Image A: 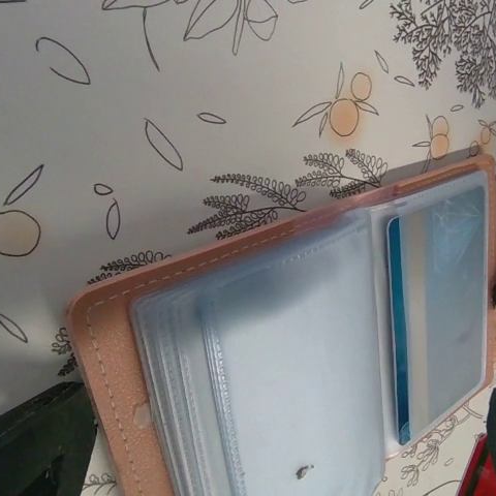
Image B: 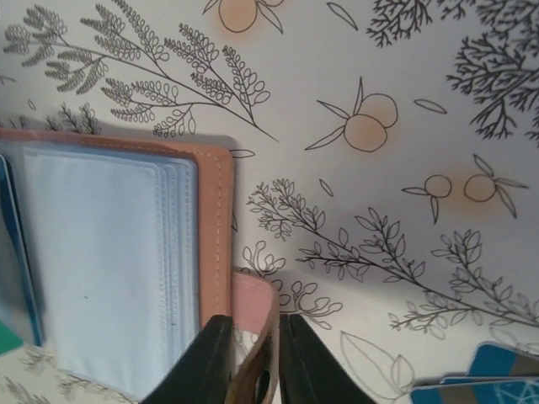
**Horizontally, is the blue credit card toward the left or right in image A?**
right

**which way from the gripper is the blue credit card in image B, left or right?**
left

